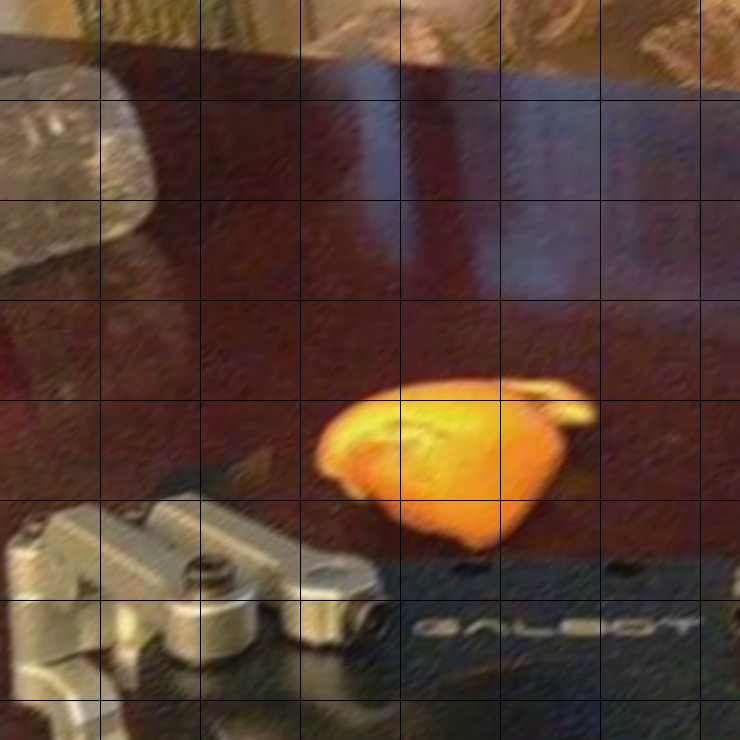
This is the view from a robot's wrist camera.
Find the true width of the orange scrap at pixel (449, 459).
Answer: 43 millimeters.
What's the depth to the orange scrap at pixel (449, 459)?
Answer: 214 millimeters.
